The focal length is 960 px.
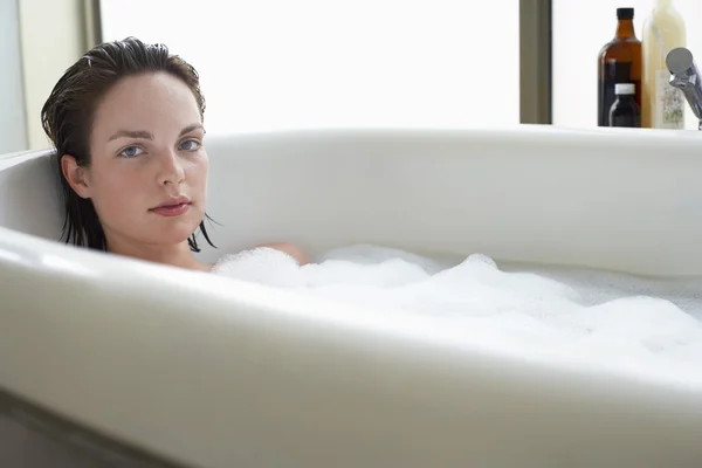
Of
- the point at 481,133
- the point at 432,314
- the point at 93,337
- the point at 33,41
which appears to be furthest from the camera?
the point at 33,41

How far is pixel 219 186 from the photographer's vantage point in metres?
1.72

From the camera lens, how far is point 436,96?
9.07 ft

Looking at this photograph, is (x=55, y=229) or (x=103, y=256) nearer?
(x=103, y=256)

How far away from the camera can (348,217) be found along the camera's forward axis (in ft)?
5.84

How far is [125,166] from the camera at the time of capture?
1329 millimetres

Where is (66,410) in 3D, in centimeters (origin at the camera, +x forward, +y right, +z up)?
(59, -17, -11)

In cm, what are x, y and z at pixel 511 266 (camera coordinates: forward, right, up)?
(169, 28, -6)

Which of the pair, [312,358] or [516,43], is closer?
[312,358]

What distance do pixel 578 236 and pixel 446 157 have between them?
275 mm

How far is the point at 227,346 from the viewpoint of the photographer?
51 centimetres

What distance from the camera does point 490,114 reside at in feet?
8.76

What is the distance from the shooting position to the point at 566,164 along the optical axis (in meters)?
1.63

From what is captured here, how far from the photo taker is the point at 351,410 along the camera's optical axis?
18.5 inches

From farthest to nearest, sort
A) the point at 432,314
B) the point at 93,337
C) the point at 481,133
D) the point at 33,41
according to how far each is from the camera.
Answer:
the point at 33,41 > the point at 481,133 > the point at 432,314 > the point at 93,337

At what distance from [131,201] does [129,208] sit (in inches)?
0.4

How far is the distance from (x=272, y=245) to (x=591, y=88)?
3.58 ft

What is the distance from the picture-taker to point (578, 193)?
1.62 meters

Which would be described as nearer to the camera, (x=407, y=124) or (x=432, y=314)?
(x=432, y=314)

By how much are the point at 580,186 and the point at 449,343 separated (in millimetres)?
1217

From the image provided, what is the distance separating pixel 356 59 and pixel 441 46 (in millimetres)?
318

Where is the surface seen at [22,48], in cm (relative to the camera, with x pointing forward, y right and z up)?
(309, -106, 60)

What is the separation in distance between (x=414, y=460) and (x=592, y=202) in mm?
1232
